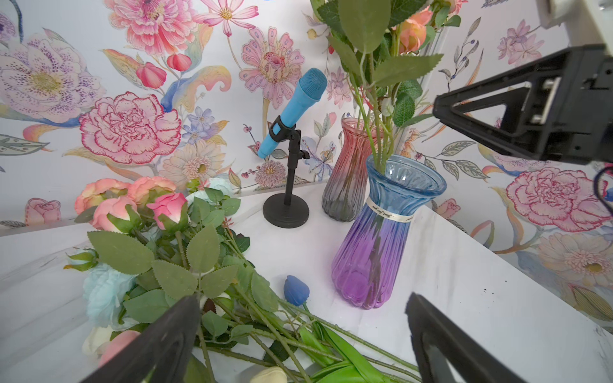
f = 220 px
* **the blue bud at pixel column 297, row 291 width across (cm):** 3.9
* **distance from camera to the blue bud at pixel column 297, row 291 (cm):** 32.2
